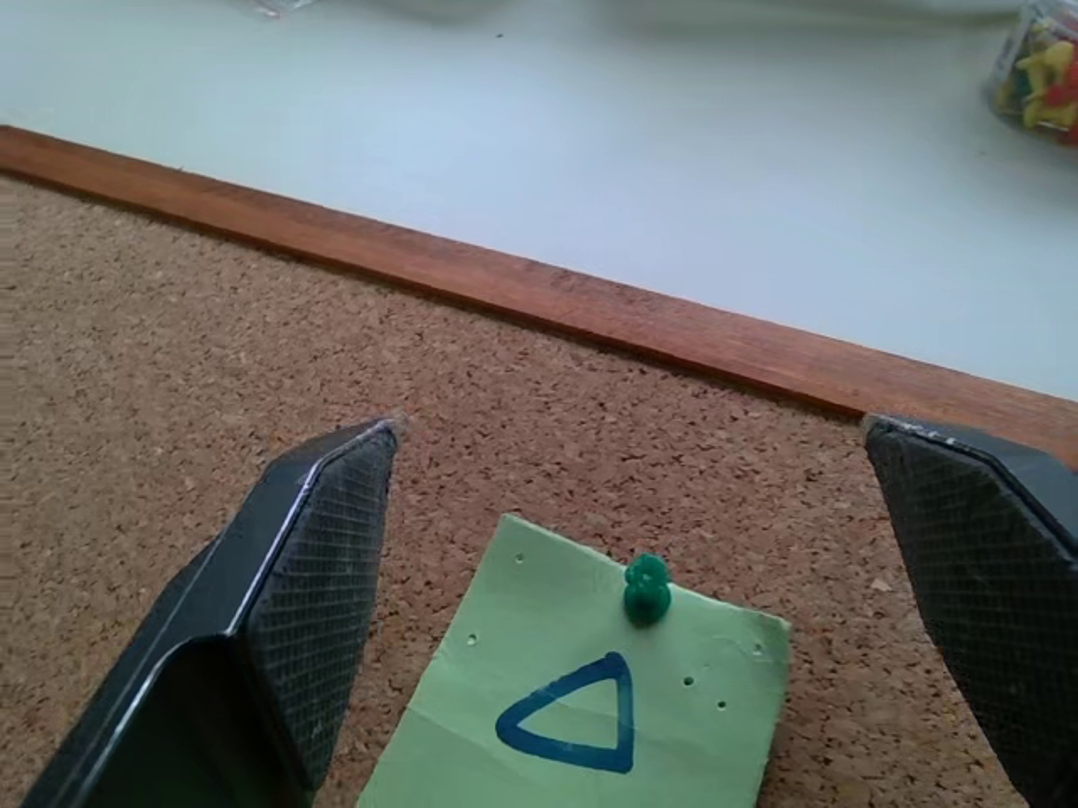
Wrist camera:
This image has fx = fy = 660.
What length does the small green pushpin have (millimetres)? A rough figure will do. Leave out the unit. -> 12
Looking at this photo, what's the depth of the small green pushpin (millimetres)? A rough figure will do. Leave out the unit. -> 111
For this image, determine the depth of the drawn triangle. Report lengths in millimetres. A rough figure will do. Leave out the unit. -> 104
